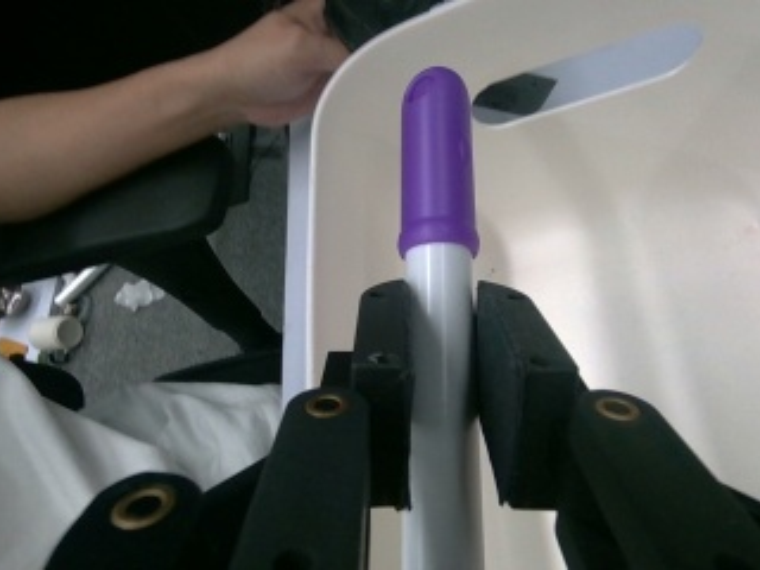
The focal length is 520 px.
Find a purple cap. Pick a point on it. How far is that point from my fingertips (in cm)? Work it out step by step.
Where the fingertips would meet: pixel (429, 325), depth ≈ 11.2 cm
Purple cap: pixel (440, 212), depth ≈ 10.4 cm
Ahead = object depth - fingertip depth = 10.4 - 11.2 = -0.8 cm
Right of the fingertips ≈ 0.2 cm
Down from the fingertips ≈ -2.3 cm
Distance = sqrt(ahead^2 + right^2 + down^2) = sqrt((-0.8)^2 + 0.2^2 + (-2.3)^2) = 2.4 cm
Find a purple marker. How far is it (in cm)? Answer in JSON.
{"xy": [440, 243], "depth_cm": 10.2}
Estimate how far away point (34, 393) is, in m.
0.361
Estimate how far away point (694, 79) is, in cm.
19.4
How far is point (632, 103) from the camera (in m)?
0.203
